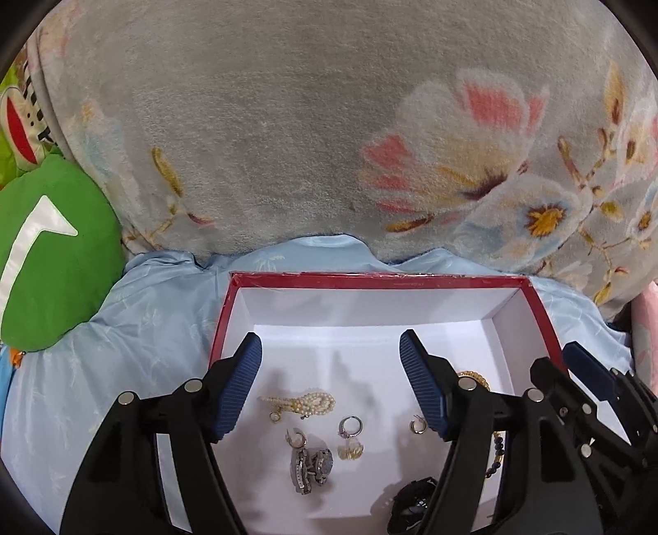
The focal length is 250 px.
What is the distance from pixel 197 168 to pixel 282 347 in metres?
0.218

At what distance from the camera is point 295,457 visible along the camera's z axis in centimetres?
18.5

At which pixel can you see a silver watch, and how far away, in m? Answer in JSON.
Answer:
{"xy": [314, 466], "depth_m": 0.173}

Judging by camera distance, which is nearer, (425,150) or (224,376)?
(224,376)

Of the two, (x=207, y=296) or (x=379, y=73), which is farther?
(x=207, y=296)

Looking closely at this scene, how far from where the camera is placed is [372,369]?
25.2 centimetres

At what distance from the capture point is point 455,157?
0.668ft

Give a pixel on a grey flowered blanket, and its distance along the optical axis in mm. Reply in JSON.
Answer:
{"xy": [263, 136], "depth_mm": 206}

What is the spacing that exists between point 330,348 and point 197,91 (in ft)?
0.963

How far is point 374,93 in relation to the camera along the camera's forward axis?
166 millimetres

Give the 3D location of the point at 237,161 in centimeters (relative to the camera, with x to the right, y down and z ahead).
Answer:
(-9.3, -10.7, 23.0)

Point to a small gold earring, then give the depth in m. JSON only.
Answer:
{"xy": [297, 439], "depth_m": 0.197}

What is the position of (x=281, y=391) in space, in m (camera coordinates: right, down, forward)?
(-0.048, 0.125, 0.230)

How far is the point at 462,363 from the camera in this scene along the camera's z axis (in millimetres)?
256

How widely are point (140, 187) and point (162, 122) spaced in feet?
0.359

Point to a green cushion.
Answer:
(54, 251)

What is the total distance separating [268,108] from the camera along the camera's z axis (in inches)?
7.22

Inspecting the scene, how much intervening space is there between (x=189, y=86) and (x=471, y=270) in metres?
0.401

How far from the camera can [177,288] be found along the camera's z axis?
0.948ft

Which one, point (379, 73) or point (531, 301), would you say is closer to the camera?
point (379, 73)

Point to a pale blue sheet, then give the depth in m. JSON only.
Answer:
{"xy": [136, 342], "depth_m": 0.237}

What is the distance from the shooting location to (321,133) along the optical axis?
20.4 centimetres

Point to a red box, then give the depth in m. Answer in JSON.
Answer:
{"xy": [383, 283], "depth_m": 0.229}
